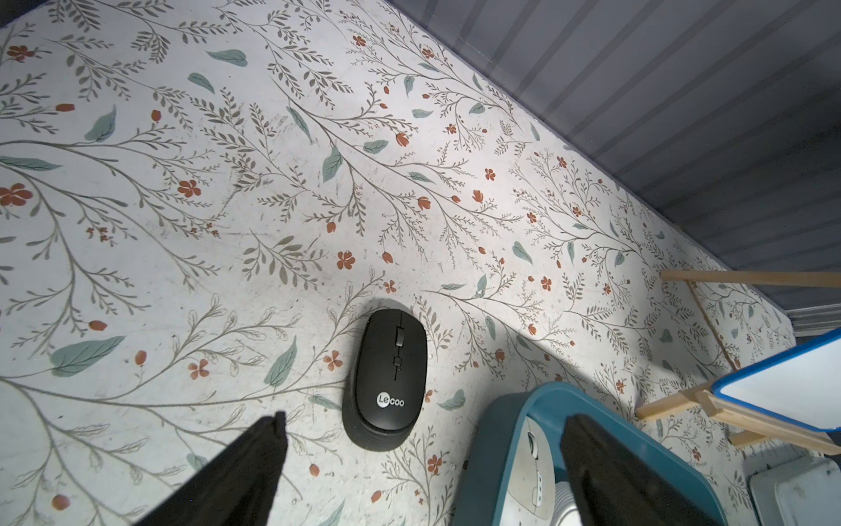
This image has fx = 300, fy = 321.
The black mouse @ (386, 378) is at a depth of 21.7 centimetres.
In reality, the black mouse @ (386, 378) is 5.8 centimetres wide.
